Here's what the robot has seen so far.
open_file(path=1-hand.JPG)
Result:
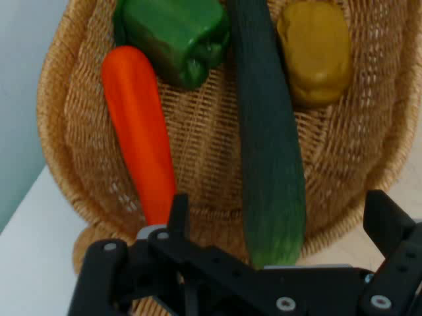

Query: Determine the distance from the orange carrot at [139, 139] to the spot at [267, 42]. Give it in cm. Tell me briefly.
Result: Close to 11.7 cm.
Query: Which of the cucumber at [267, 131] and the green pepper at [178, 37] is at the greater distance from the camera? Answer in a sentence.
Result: The green pepper is the farther one.
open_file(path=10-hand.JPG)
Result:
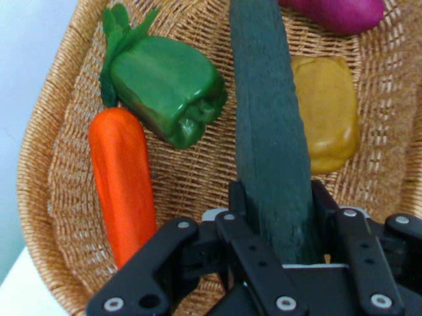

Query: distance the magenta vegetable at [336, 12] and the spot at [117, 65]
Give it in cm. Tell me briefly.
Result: Just about 16.9 cm.
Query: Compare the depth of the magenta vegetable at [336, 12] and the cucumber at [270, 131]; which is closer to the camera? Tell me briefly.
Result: the cucumber
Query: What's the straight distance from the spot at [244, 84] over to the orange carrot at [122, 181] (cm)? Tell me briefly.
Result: About 11.8 cm.
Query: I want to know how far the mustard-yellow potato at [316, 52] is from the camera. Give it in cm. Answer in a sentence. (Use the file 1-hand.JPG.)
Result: The camera is 29.9 cm from the mustard-yellow potato at [316, 52].
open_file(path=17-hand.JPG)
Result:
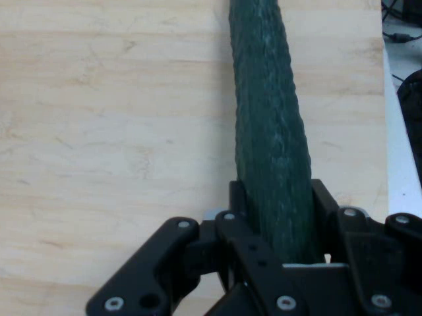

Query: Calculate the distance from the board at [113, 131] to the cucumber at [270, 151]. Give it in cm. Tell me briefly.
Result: Best guess: 15.8 cm.
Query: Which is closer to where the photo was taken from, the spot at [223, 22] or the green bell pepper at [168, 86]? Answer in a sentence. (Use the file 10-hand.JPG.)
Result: Pretty sure it's the green bell pepper at [168, 86].
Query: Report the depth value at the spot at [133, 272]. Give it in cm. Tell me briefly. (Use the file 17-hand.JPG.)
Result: Somewhere near 11.7 cm.
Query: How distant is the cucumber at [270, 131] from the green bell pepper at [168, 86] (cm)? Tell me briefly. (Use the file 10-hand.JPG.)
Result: Just about 12.0 cm.
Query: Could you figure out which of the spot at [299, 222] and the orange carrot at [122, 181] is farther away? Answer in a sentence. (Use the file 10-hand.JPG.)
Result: I'd go with the orange carrot at [122, 181].
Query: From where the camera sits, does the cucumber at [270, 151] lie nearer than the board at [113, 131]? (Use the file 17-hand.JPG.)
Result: yes
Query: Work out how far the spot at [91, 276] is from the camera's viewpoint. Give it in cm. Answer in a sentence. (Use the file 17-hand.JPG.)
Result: It's about 25.9 cm away.
